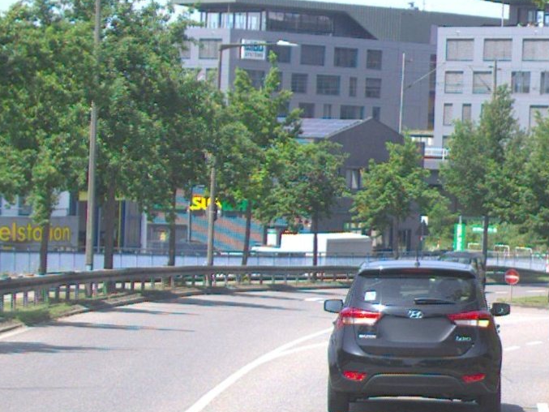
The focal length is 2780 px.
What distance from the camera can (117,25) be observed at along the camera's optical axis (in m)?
66.2

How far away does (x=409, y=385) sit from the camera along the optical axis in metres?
27.0

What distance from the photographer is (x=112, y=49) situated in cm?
6649

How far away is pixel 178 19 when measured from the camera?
78.7m

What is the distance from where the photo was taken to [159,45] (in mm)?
77758

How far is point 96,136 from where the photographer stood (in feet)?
214

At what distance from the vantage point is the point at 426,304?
1072 inches

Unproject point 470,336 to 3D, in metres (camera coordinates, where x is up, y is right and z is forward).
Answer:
(-1.26, 1.91, 26.96)

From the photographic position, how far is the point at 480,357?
1064 inches

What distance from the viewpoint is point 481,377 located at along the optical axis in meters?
27.0
